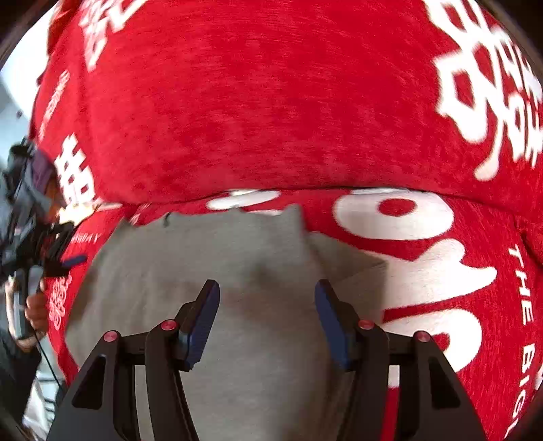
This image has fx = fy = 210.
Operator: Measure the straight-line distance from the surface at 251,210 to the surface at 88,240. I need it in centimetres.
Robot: 50.3 centimetres
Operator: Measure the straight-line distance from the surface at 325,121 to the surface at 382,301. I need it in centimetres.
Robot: 14.9 centimetres
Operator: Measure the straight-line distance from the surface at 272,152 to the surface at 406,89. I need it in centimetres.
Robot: 13.4 centimetres
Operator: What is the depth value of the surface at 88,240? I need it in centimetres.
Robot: 41.5 centimetres
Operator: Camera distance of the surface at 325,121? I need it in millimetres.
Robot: 147 millimetres
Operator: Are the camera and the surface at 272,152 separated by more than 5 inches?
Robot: Yes
